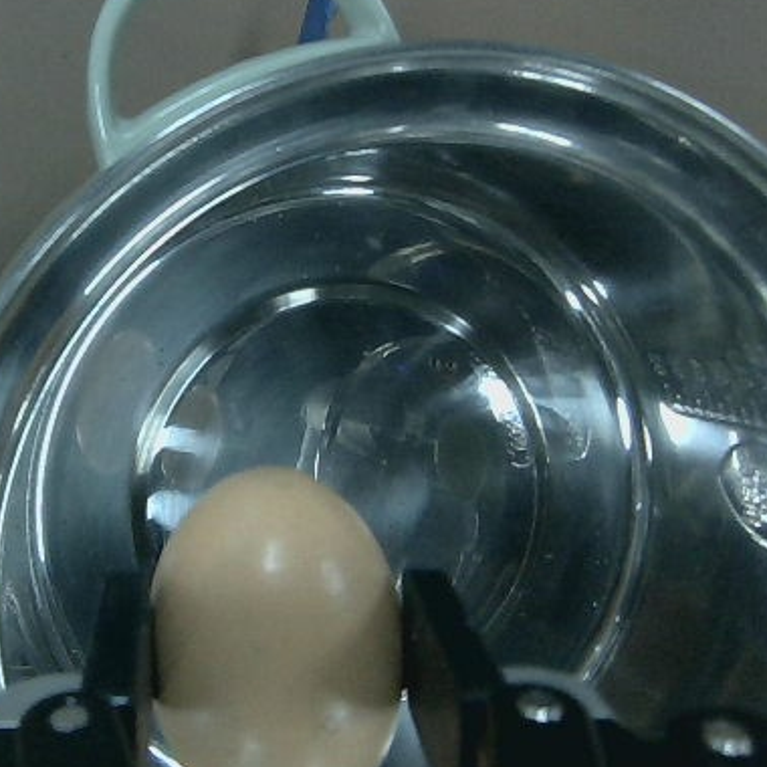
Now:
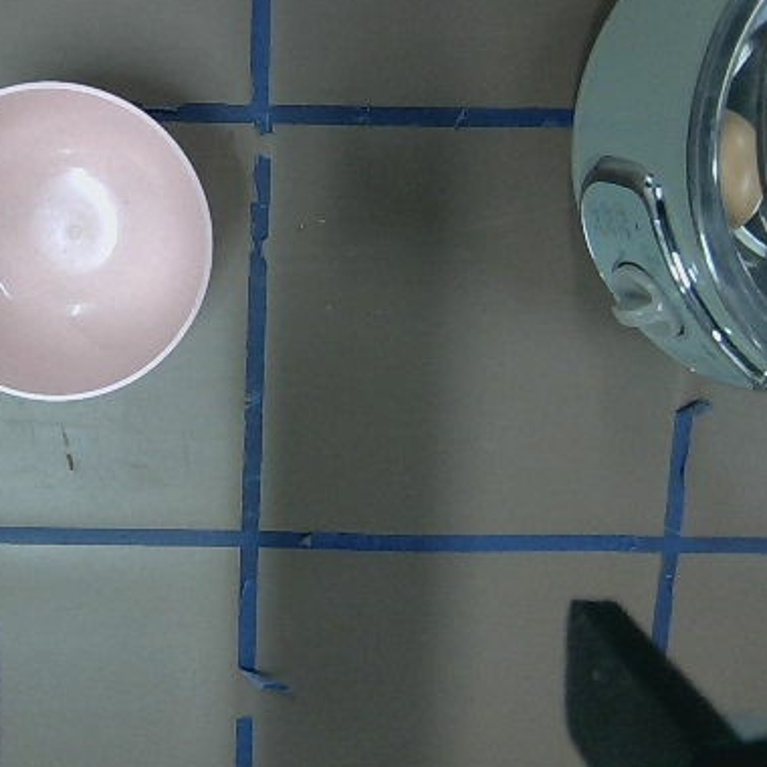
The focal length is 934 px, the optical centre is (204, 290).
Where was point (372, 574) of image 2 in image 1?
out of view
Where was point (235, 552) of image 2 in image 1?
out of view
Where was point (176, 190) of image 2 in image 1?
out of view
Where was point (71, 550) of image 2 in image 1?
out of view
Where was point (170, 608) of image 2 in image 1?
out of view
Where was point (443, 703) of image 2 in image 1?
out of view
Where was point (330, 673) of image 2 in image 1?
out of view
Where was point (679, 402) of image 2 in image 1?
out of view
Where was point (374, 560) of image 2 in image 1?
out of view
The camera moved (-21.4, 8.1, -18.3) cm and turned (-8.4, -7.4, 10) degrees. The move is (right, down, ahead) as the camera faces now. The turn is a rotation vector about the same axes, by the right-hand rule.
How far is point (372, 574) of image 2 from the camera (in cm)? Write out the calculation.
Match in image 1: out of view, so can't triangulate
Estimated depth ≈ 53.4 cm
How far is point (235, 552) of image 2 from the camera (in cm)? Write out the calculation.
Match in image 1: out of view, so can't triangulate
Estimated depth ≈ 53.2 cm
